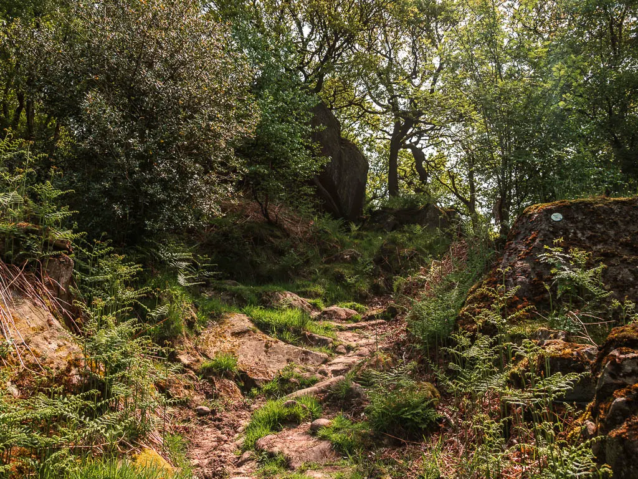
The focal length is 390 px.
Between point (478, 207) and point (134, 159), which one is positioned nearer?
point (134, 159)

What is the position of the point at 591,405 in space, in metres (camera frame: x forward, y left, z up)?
(2.88, -2.01, -1.22)

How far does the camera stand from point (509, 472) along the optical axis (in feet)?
9.84

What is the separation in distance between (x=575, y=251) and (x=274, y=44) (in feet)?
38.8

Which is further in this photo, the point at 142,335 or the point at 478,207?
the point at 478,207

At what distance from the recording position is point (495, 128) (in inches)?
300

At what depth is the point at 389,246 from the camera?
12.7 m

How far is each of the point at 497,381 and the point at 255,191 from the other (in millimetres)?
9888

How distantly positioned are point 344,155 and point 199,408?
538 inches

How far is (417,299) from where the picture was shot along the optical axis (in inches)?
288

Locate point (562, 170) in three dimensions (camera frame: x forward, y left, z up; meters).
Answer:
(7.00, -4.37, 1.23)

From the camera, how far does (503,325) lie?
4188 millimetres

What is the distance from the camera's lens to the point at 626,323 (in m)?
3.88

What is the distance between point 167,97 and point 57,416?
17.8 ft

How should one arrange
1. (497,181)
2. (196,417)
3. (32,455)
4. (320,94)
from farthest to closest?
(320,94)
(497,181)
(196,417)
(32,455)

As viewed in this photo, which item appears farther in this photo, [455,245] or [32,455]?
[455,245]

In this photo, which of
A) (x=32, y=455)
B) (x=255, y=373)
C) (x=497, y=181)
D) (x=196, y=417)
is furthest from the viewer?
(x=497, y=181)

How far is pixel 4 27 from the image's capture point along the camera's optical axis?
9.34 metres

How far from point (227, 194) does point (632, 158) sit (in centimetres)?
1007

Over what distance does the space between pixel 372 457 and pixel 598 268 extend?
2.87 metres

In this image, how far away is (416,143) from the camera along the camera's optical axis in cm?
2175

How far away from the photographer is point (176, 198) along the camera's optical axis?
6926mm

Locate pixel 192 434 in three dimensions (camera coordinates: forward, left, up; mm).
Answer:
(4848, 1566, -2416)
